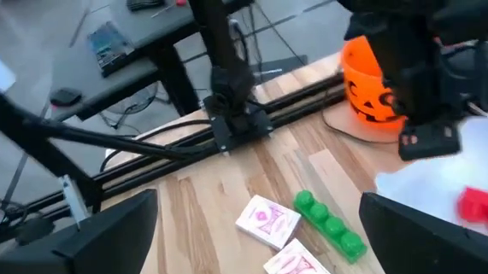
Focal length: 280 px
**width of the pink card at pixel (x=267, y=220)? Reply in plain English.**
Width-wise, the pink card at pixel (x=267, y=220) comes in at 9.1 centimetres.

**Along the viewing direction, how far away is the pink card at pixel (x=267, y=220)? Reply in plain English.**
Seen from the camera, the pink card at pixel (x=267, y=220) lies at a depth of 46.0 centimetres.

